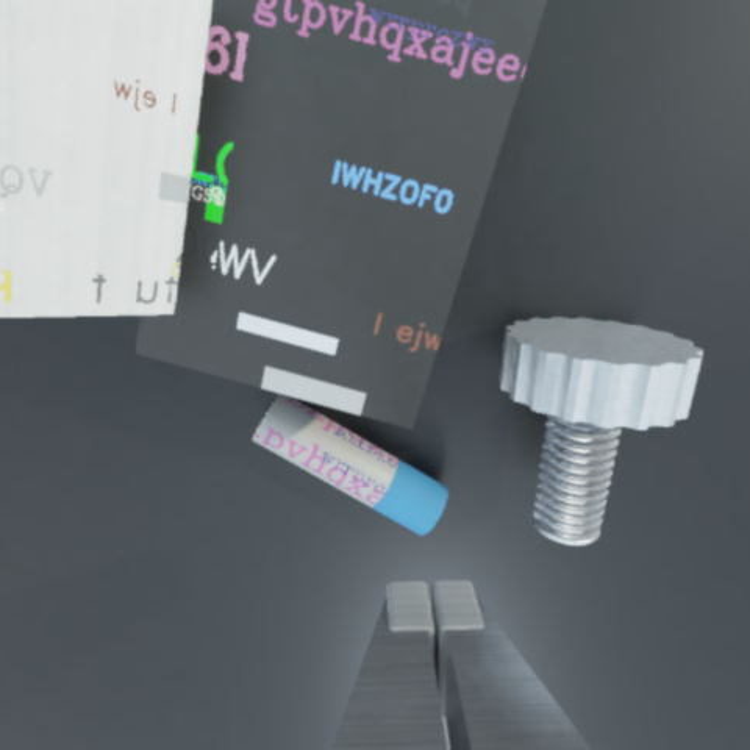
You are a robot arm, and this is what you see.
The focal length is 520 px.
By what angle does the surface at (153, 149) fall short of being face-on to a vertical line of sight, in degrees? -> 54°
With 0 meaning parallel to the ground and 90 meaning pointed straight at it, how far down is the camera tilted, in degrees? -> 70°
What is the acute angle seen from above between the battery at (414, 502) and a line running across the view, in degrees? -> 31°
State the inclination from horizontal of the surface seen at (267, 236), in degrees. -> 0°
